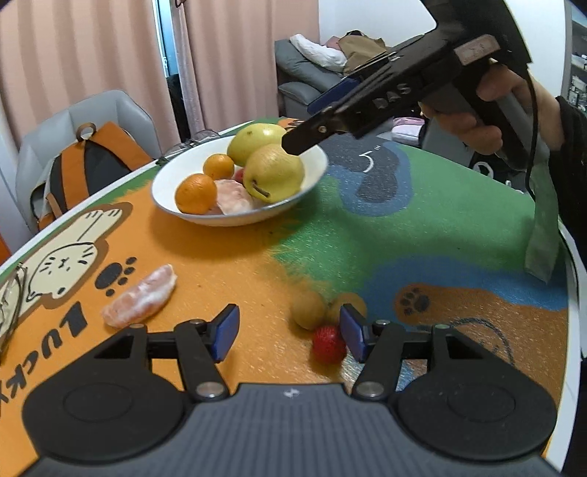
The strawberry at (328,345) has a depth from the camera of 15.2cm.
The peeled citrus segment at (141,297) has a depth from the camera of 18.5cm.
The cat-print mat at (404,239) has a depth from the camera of 24.5cm.
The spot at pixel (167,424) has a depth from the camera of 4.2cm.
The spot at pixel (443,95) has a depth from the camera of 14.0cm.
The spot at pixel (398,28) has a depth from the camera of 160.2cm.
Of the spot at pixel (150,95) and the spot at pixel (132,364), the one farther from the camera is the spot at pixel (150,95).
